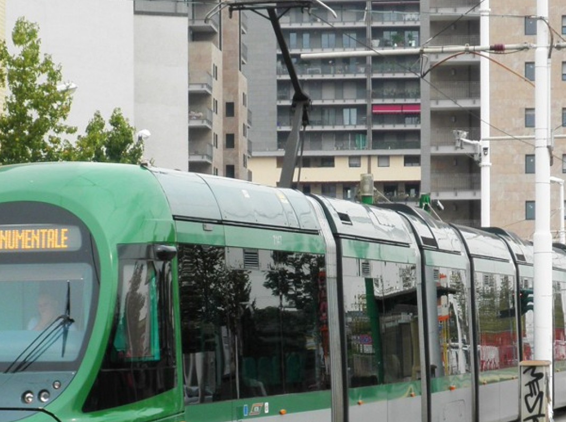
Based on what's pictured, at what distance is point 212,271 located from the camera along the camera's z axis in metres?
14.7

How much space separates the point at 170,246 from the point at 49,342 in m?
1.35

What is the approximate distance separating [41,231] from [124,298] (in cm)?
96

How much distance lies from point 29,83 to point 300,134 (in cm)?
1384

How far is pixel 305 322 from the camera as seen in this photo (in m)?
16.6

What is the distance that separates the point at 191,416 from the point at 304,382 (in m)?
2.66

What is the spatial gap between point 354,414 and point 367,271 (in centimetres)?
180

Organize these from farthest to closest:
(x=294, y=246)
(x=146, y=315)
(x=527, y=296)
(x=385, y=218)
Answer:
(x=527, y=296), (x=385, y=218), (x=294, y=246), (x=146, y=315)

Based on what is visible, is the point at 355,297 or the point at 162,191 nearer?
the point at 162,191

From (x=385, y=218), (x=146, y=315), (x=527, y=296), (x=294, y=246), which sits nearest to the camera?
(x=146, y=315)

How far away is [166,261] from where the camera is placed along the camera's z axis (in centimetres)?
1383

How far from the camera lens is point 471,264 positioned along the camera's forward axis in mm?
23571

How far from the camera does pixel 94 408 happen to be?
43.0ft

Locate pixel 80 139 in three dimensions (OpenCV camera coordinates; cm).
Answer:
(-492, -173, 3958)

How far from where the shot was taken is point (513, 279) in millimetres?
26162

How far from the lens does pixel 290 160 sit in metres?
22.4

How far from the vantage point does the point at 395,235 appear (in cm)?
2001

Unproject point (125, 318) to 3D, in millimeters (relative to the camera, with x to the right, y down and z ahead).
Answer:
(-1301, 887, 13397)

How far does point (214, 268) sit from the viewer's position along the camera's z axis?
14.8 meters

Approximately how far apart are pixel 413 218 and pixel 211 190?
681cm

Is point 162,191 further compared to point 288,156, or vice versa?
point 288,156

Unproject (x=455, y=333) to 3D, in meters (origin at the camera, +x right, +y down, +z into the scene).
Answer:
(2.36, 1.68, 22.22)

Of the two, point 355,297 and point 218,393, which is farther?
point 355,297
